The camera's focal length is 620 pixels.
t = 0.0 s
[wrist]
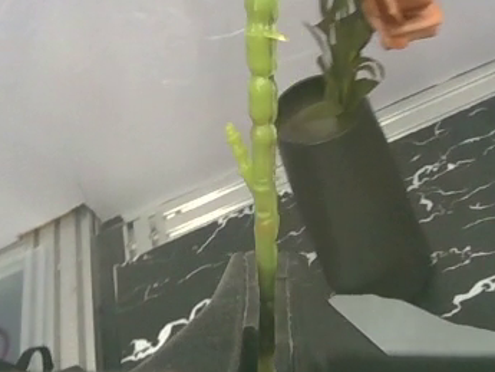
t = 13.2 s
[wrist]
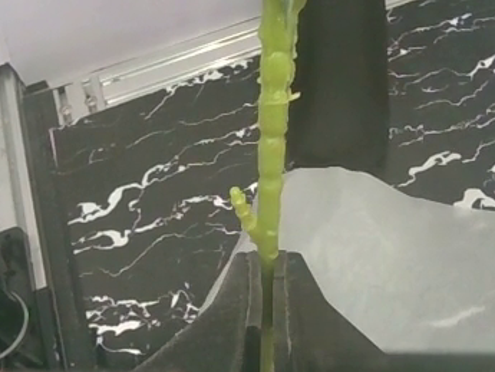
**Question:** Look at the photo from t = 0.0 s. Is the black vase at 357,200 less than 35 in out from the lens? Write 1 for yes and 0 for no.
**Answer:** 1

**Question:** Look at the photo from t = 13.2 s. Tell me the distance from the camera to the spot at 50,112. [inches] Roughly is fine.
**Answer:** 28 in.

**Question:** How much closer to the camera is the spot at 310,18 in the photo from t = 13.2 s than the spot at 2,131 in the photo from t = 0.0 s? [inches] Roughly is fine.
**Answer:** 10 in.

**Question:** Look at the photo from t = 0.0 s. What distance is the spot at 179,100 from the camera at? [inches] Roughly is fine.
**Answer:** 28 in.

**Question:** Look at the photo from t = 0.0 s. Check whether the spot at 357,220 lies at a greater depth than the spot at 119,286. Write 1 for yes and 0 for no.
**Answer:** 0

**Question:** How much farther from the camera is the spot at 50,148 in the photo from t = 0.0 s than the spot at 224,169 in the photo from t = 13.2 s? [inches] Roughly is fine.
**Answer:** 4 in.

